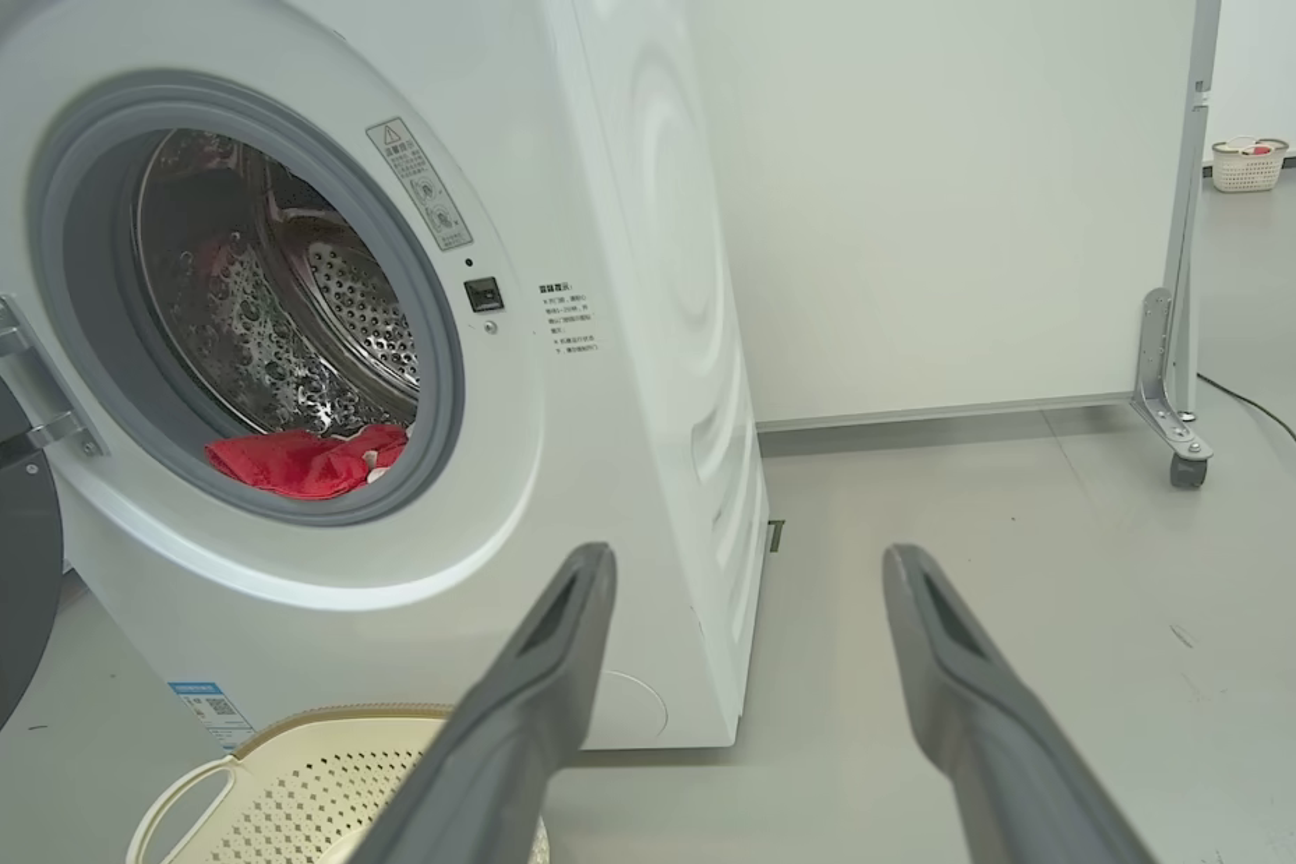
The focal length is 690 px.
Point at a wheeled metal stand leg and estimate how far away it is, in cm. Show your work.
Position in the image: (1153, 406)
Endpoints: (1142, 312), (1187, 488)
Apparent size = √((1187 - 1142)² + (488 - 312)²) = 182 px
Real size ≈ 24.4 cm
Distance from the camera = focal length · real size / apparent size = 690 · 24.4 / 182 = 92.5 cm
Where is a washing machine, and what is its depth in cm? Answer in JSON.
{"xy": [223, 218], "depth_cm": 61.7}
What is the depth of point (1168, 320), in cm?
90.2
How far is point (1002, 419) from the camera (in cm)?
110.0
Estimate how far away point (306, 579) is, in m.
0.571
